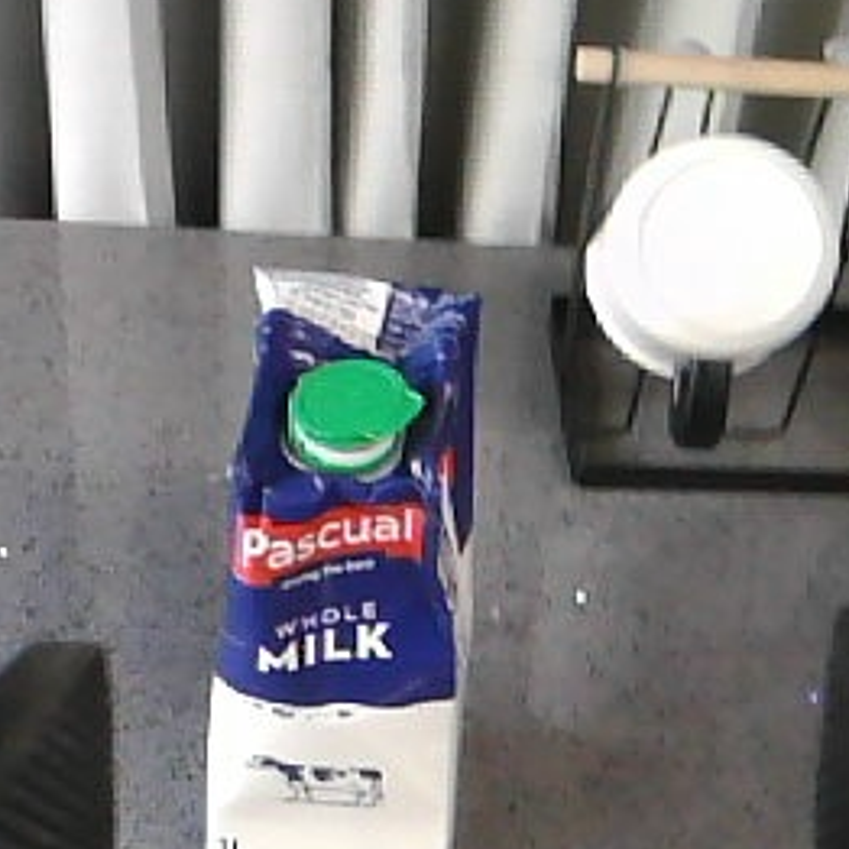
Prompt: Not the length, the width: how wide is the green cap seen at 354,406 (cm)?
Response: Maybe 3.2 cm.

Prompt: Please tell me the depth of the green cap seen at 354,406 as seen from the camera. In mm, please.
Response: That's 408 mm.

